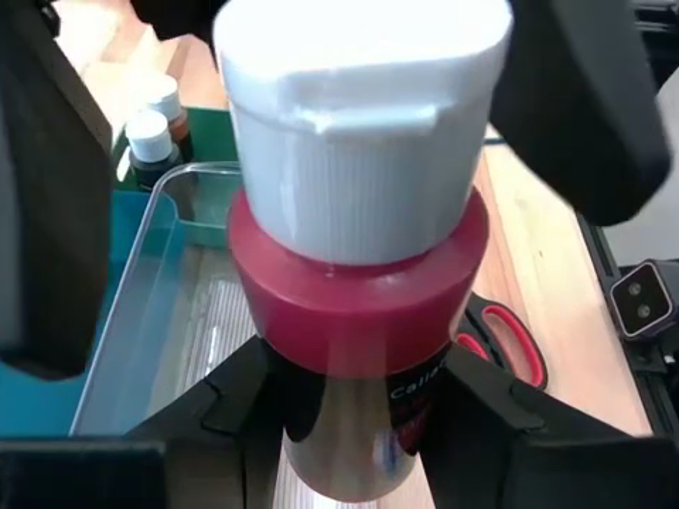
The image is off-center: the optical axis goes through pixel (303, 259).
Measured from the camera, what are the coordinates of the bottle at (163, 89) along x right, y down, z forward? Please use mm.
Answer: -96, -116, 313
